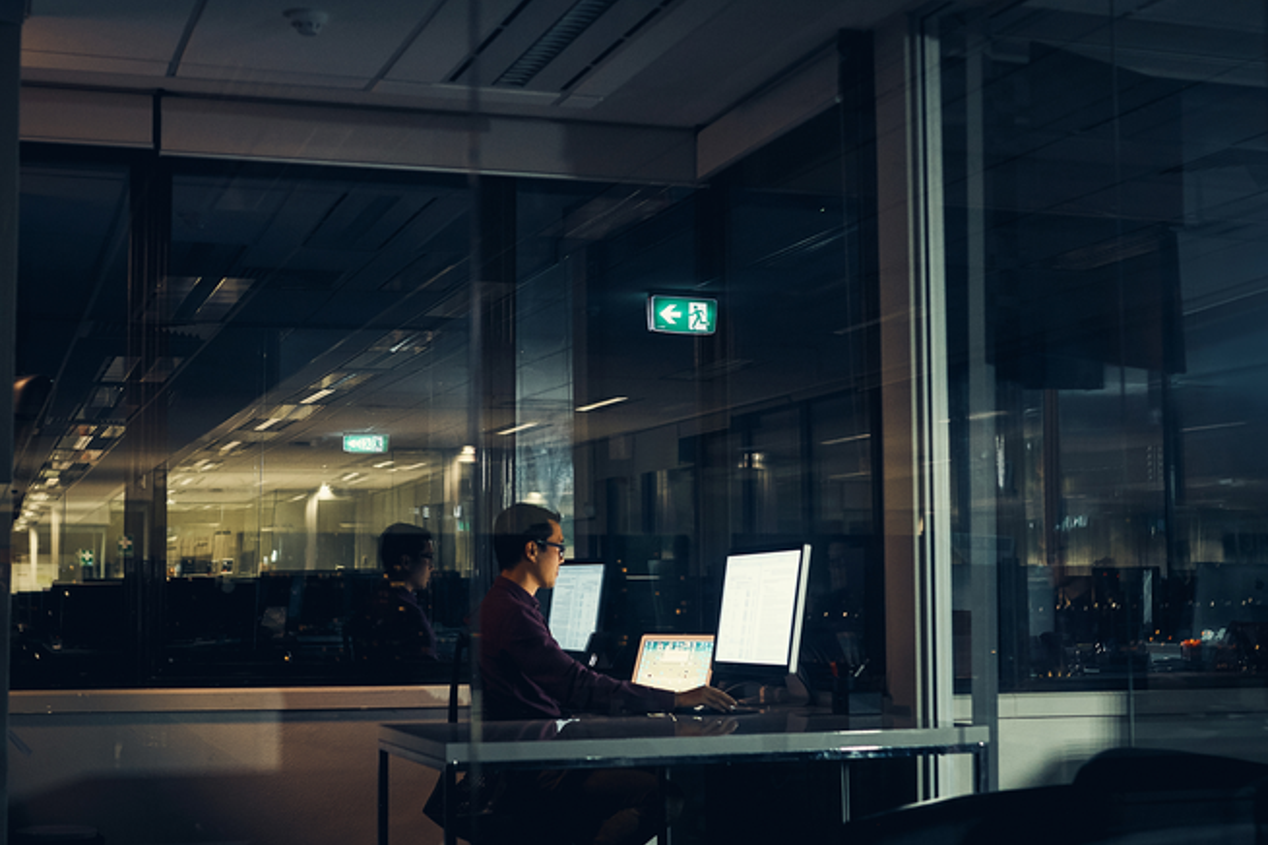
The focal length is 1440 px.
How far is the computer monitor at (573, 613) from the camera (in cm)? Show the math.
Edge pixels: (581, 563), (570, 651)
Actual span ≈ 29.7 cm
Apparent span = sqrt((581 - 570)^2 + (651 - 563)^2) = 89 px
Depth = focal length * actual span / apparent span = 1440 * 29.7 / 89 = 480.5 cm
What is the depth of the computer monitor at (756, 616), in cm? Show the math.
Edge pixels: (802, 545), (786, 673)
Actual span ≈ 37.2 cm
Apparent span = sqrt((802 - 786)^2 + (673 - 545)^2) = 129 px
Depth = focal length * actual span / apparent span = 1440 * 37.2 / 129 = 415.3 cm
